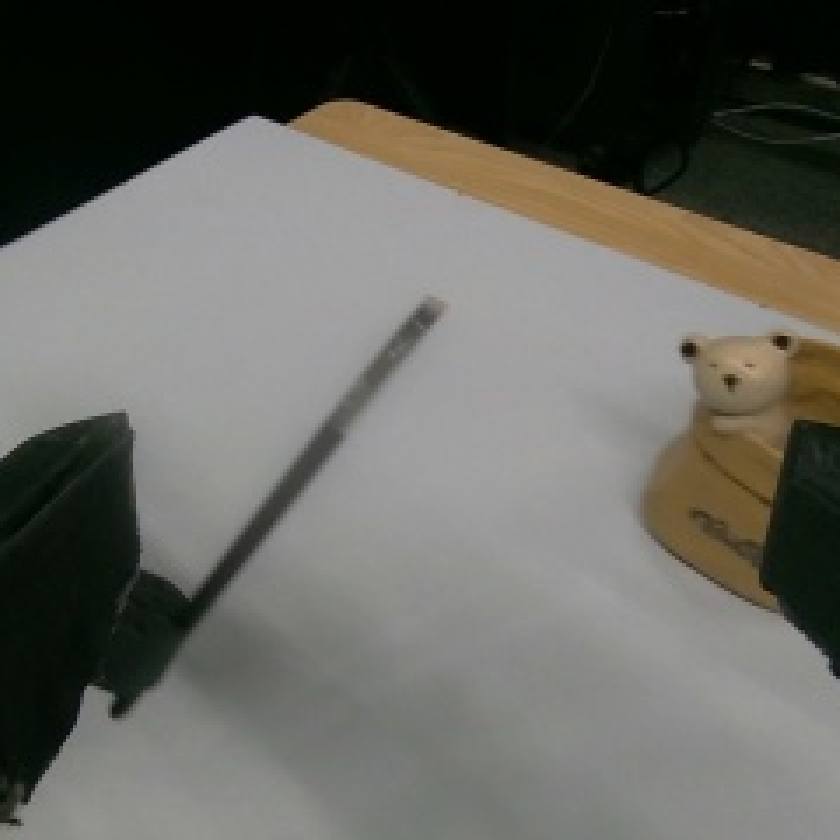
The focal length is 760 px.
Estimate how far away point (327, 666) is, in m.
0.28
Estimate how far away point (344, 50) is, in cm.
143.5
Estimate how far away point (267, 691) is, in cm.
27.5
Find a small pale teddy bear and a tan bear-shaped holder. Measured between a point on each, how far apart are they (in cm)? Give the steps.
Small pale teddy bear: pixel (743, 362), depth ≈ 23.6 cm
Tan bear-shaped holder: pixel (712, 484), depth ≈ 26.5 cm
Offset across the image ≈ 4.1 cm
Depth offset = 26.5 - 23.6 = 2.9 cm
Total distance = sqrt(offset across the image^2 + depth offset^2) = sqrt(4.1^2 + 2.9^2) = 5.0 cm
